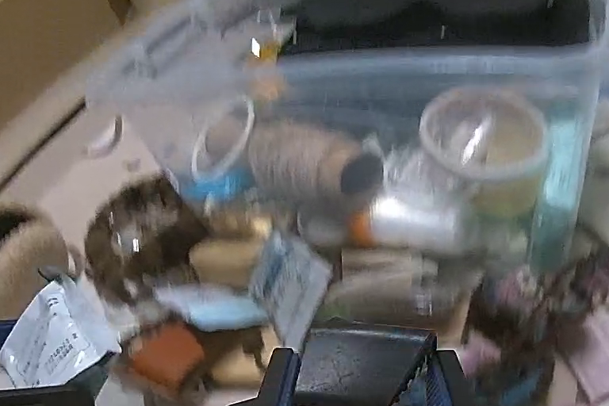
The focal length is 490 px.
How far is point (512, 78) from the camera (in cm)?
19.8
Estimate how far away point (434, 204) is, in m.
0.327
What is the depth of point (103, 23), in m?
1.039
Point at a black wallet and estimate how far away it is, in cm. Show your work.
Position in the image: (362, 369)
Opposite edges: (300, 362), (416, 376)
Span in the image = sqrt((416 - 300)^2 + (376 - 362)^2) = 117 px
True span ≈ 2.7 cm
Distance from the camera = focal length * true span / span in the image = 490 * 2.7 / 117 = 11.3 cm
